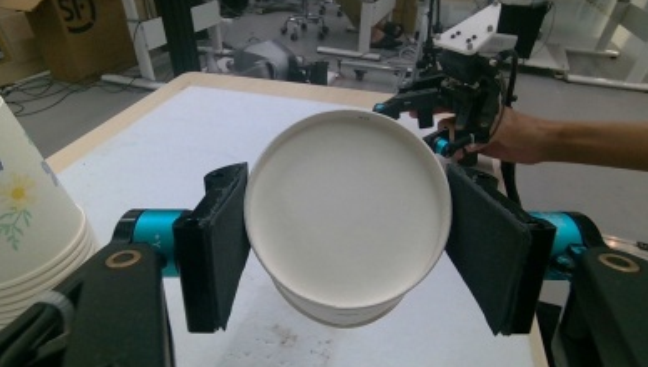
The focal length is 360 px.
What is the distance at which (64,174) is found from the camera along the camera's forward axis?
0.417 m

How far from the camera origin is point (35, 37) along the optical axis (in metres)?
2.086

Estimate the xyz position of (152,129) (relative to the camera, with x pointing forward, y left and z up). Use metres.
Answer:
(0.513, 0.247, 0.078)

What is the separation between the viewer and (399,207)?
90 mm

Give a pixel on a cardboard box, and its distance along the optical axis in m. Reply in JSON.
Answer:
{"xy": [60, 19], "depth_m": 1.954}

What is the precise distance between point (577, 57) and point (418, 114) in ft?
10.736

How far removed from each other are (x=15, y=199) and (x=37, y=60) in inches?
108.56

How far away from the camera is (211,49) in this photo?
2614 millimetres

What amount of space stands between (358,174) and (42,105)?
2.510 metres

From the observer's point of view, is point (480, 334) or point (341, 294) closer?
point (341, 294)

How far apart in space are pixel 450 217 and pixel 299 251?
0.121 ft

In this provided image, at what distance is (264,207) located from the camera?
8.9 centimetres

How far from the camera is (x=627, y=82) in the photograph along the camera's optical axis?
8.132 feet

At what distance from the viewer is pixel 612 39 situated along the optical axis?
9.753 ft

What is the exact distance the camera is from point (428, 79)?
41.4 cm

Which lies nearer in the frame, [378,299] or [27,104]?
[378,299]

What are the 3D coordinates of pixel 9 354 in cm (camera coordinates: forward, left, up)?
(5.3, 4.8, -2.6)

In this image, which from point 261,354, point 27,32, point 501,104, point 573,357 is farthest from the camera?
point 27,32
